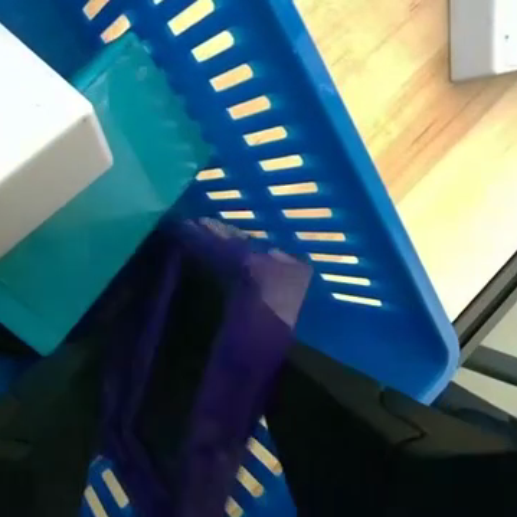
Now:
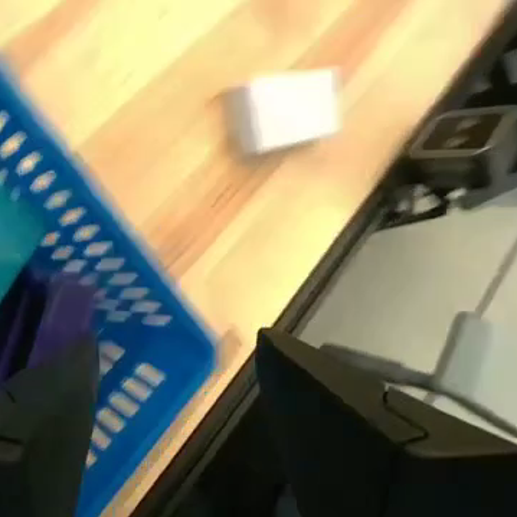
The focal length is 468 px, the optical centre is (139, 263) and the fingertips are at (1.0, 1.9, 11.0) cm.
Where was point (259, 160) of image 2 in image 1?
[479, 88]
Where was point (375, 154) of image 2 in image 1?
out of view
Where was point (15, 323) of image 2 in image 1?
[164, 289]
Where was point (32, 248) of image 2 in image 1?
[184, 183]
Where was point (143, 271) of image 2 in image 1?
[369, 234]
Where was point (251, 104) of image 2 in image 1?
[489, 5]
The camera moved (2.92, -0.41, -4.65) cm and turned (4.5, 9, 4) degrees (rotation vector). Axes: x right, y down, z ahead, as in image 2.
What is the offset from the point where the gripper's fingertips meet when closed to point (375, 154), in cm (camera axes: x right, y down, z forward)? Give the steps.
Same point in image 1: out of view, so can't triangulate
Depth: about 31.0 cm
Right of the camera: about 15.8 cm
Down from the camera: about -7.3 cm
Offset = (right, down, depth) - fingertips = (15.8, -7.3, 31.0) - (1.0, 1.9, 11.0) = (14.8, -9.2, 20.0) cm
Between the fingers? no
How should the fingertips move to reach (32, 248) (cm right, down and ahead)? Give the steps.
Same point in image 1: (184, 183)
Lens distortion: small
Without the rotation = (184, 183) rotated by (-4.5, -9, -4) degrees = (106, 220)
Parallax in x = 106 - 32 = 74 px
Pixels from centre = 106 - 139 = -33 px
Depth = (focal length * move right - pixels from centre * move ahead) / parallax = (468 * 2.92 - (-33) * (-4.65)) / 74 = (1366.56 - 153.45) / 74 = 1213.11 / 74 = 16.4 cm
Right of the camera = (x - centre x) * depth / focal length = (32 - 139) * 16.4 / 468 = -3.7 cm
Down from the camera = (y - centre y) * depth / focal length = (248 - 263) * 16.4 / 468 = -0.5 cm
Offset = (right, down, depth) - fingertips = (-3.7, -0.5, 16.4) - (1.0, 1.9, 11.0) = (-4.7, -2.4, 5.4) cm
Between the fingers? no
